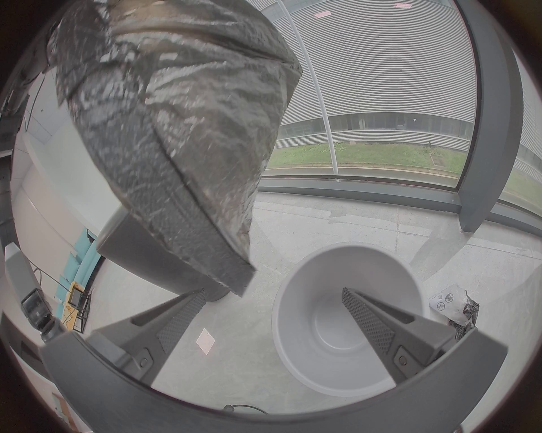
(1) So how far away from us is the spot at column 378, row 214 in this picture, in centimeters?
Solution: Approximately 46.5 centimeters.
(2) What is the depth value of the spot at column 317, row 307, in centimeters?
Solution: Approximately 36.2 centimeters.
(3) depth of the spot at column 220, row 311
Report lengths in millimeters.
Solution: Approximately 473 millimeters.
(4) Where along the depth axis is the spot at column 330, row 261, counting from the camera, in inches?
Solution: Approximately 9.9 inches.
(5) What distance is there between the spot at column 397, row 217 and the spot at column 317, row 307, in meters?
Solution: Approximately 0.410 meters.
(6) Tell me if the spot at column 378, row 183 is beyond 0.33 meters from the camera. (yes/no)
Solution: Yes.
